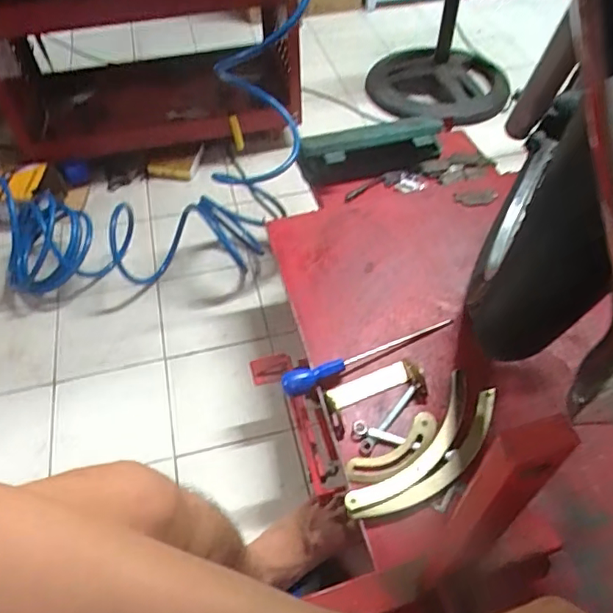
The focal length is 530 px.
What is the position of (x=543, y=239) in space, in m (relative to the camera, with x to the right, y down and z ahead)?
(0.201, -0.057, 0.452)

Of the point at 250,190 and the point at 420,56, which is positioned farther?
the point at 420,56

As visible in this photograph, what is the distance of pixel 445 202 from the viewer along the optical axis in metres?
0.929

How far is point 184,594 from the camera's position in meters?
0.224

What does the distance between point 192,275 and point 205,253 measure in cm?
6.5

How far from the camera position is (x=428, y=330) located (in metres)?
0.790

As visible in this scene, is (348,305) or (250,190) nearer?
(348,305)

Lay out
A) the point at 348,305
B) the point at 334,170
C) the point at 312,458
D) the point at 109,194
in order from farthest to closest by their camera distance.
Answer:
the point at 109,194
the point at 334,170
the point at 348,305
the point at 312,458

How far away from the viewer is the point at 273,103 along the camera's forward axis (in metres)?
1.087

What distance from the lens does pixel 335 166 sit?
0.974 metres

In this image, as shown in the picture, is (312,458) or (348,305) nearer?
(312,458)

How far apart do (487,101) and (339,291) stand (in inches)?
29.40

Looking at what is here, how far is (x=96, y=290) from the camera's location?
3.511 feet

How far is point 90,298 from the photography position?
3.493 feet

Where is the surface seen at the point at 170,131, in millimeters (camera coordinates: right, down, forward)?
(-332, -425, 1300)

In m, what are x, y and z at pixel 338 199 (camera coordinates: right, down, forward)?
(0.058, -0.193, 0.962)

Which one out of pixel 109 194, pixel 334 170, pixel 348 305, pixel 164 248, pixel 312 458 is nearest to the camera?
pixel 312 458

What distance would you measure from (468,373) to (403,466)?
170mm

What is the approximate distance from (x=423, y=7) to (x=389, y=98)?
439mm

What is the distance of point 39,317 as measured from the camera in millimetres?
1031

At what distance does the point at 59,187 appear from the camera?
123.5 cm

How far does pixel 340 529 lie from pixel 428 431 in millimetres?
188

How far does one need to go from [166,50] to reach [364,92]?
1.715ft
